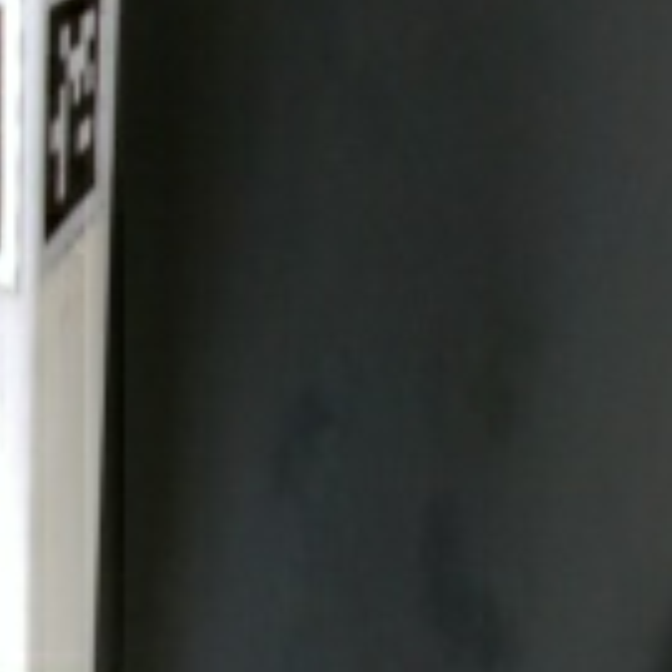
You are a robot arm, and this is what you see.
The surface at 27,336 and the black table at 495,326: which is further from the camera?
The black table at 495,326, I'd say.
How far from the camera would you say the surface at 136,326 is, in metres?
About 0.149 metres from the camera.
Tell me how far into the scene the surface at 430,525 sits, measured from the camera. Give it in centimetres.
Roughly 15.2 centimetres.
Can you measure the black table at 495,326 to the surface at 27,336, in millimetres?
77 millimetres or so.
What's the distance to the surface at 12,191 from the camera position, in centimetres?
About 11.3 centimetres.
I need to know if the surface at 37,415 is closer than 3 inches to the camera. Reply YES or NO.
NO
